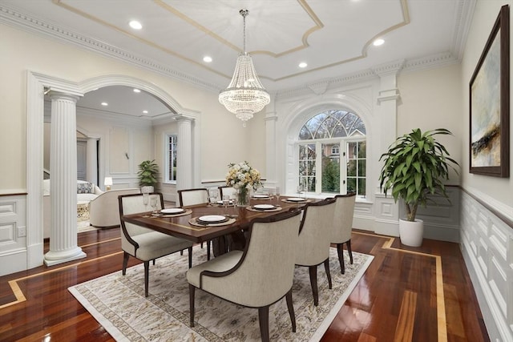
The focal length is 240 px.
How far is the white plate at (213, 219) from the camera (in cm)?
207.6
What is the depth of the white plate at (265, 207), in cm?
267.4
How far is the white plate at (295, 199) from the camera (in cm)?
334.2
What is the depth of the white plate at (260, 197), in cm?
355.5
